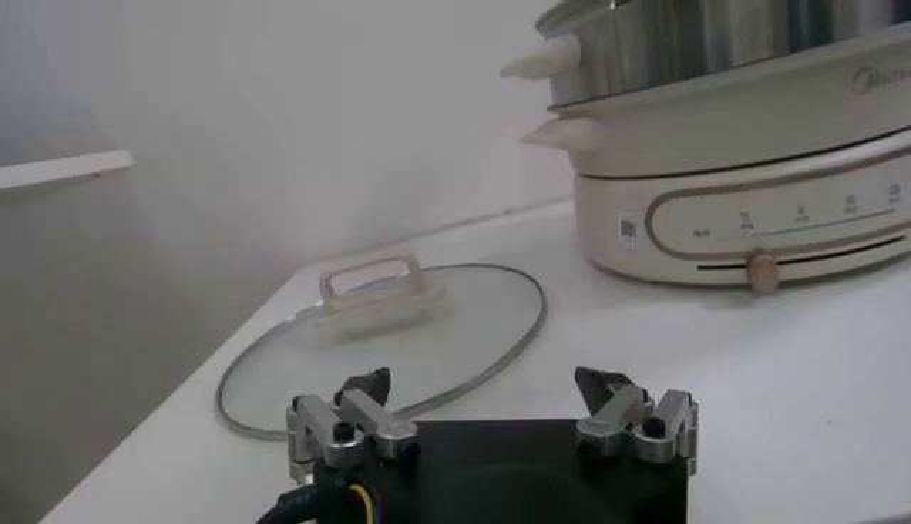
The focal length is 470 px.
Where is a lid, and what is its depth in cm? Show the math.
Location: (441, 322)
Edge pixels: (229, 367), (543, 311)
Size in pixels = sqrt((543 - 229)^2 + (367 - 311)^2) = 319 px
Real size ≈ 29.0 cm
Distance = focal length * real size / size in pixels = 470 * 29.0 / 319 = 42.7 cm
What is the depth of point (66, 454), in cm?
90.1
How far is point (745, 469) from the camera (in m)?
0.20
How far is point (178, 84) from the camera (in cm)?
69.1
